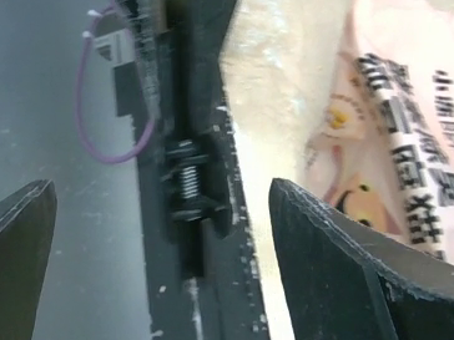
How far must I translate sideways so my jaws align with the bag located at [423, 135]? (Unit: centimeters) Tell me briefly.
15.6 centimetres right.
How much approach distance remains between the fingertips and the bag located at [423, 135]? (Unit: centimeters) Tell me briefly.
About 10.3 centimetres.
